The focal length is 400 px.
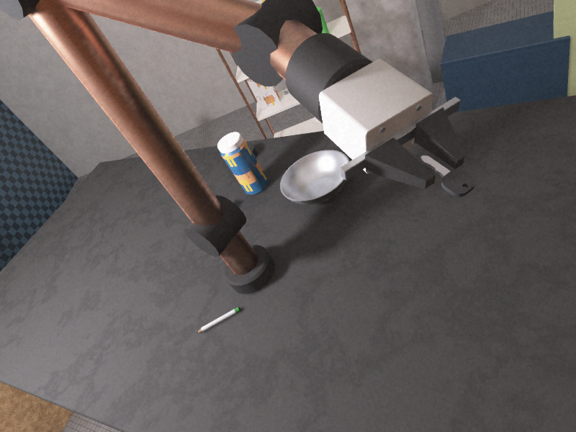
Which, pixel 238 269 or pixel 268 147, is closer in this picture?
pixel 238 269

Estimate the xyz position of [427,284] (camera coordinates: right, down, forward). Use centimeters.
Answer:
(20.2, 10.0, 57.9)

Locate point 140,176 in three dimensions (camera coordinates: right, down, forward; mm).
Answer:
(-452, -120, 1221)

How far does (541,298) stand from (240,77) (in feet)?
4.891

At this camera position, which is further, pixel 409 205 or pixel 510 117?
pixel 510 117

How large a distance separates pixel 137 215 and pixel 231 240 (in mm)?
521

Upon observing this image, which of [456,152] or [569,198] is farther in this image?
[569,198]

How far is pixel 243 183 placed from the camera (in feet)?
2.907

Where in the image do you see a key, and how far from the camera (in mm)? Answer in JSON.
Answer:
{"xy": [451, 178], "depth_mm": 278}

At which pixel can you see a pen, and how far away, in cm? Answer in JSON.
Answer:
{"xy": [219, 320], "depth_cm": 68.4}

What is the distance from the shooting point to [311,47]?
344mm

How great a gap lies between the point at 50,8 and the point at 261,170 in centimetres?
53.7

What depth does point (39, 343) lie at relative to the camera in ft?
2.805

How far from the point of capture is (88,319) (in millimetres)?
843

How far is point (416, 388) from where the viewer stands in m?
0.489

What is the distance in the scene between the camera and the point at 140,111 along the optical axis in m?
0.483

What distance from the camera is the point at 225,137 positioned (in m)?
0.851

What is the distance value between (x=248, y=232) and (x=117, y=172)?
704mm

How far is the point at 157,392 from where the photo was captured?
2.104ft

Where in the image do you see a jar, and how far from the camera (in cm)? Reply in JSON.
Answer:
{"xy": [243, 163], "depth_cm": 84.5}

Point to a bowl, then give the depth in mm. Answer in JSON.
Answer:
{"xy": [314, 177], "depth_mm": 853}
